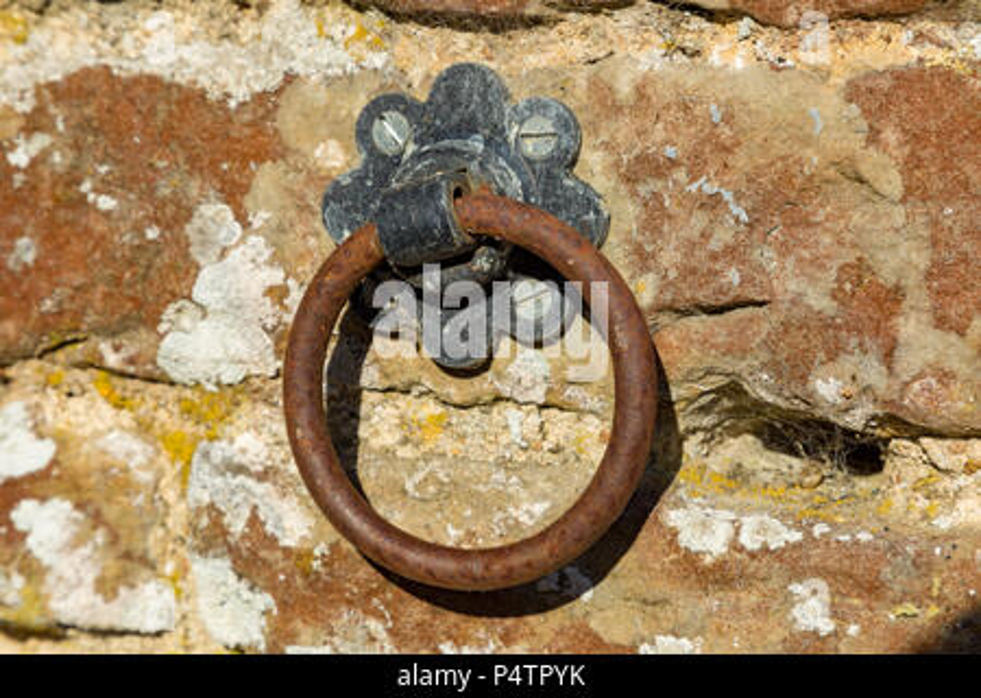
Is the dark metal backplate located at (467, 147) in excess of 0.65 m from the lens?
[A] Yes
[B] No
[B]
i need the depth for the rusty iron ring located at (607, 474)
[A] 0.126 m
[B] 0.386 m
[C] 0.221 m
[B]
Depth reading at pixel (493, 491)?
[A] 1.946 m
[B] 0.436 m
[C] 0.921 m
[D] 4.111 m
[B]
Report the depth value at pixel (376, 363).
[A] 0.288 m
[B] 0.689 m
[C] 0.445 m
[C]
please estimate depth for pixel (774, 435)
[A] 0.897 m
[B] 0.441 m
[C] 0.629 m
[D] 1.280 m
[B]
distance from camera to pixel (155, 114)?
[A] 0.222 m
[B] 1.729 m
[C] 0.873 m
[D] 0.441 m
[D]
